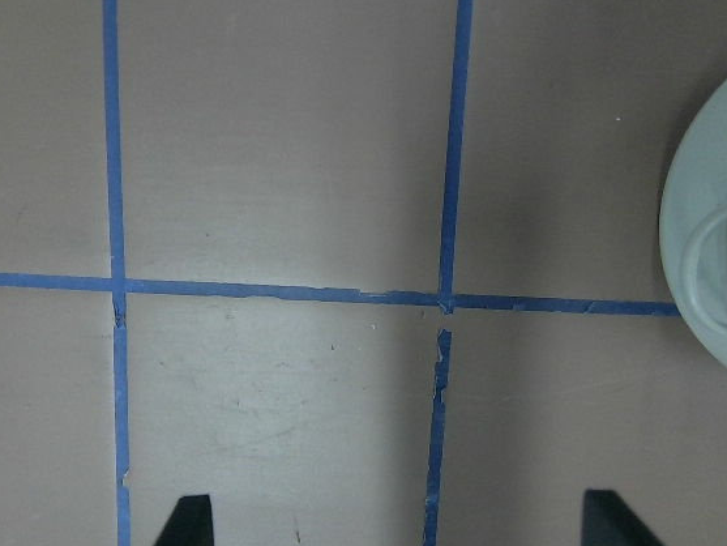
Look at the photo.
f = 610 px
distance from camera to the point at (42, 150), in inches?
16.7 inches
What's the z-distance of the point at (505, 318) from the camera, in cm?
44.1 centimeters
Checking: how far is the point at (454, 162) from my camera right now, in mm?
425 millimeters
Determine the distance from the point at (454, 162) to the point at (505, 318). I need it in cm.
11.7 centimeters
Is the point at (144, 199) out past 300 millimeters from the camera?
yes
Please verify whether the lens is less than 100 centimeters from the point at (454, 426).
yes
